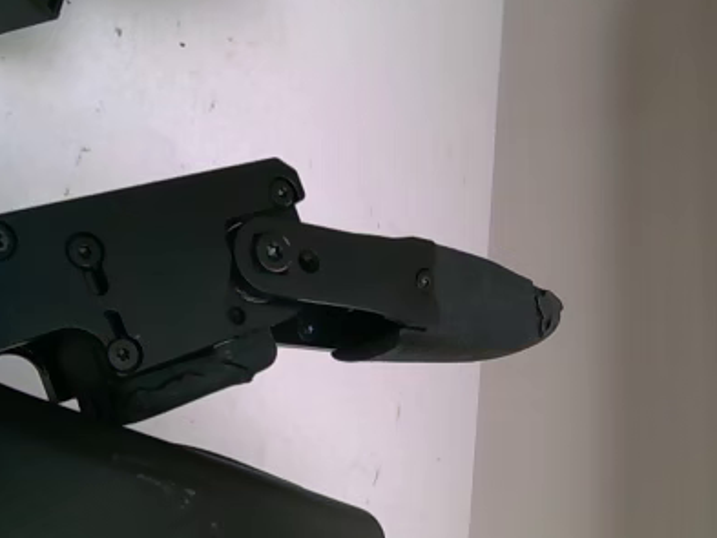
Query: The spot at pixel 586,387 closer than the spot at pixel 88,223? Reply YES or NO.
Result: NO
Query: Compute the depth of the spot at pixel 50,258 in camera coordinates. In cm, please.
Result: Roughly 7 cm
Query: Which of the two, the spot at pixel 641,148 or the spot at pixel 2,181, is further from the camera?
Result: The spot at pixel 641,148
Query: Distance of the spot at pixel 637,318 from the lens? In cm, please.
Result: Roughly 67 cm
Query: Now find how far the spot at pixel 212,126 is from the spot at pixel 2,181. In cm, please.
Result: Roughly 9 cm
